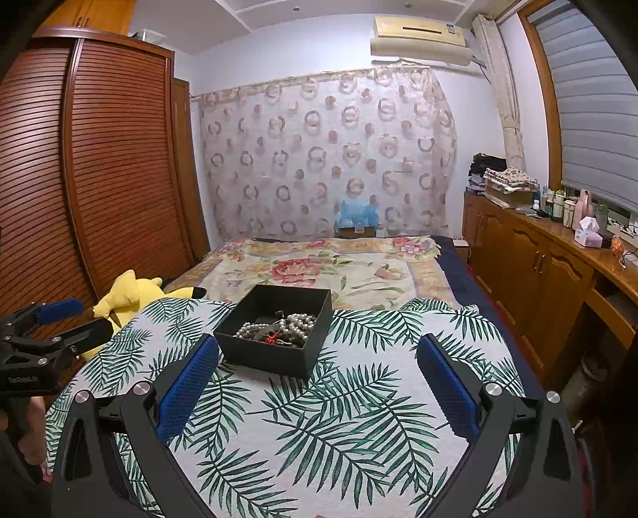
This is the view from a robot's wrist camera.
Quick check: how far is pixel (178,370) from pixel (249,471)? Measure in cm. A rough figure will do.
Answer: Just about 19 cm.
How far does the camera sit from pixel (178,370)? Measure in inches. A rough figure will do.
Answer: Maybe 3 in.
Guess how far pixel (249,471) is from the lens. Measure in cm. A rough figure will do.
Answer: 17 cm from the camera.
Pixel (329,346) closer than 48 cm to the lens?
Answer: Yes
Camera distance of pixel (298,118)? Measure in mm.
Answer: Its depth is about 1829 mm.
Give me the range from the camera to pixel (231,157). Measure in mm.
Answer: That's 2040 mm.
